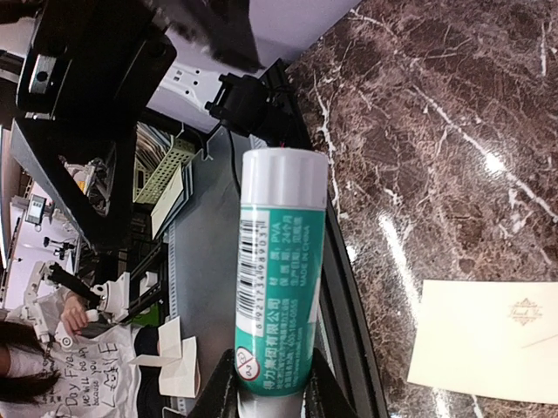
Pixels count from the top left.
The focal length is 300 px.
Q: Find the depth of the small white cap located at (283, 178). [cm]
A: 7.1
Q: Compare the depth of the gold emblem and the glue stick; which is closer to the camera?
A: glue stick
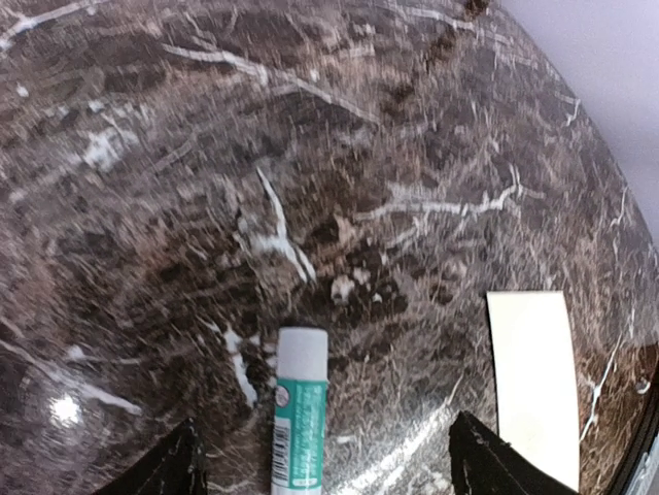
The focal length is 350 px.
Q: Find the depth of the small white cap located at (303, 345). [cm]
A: 15.7
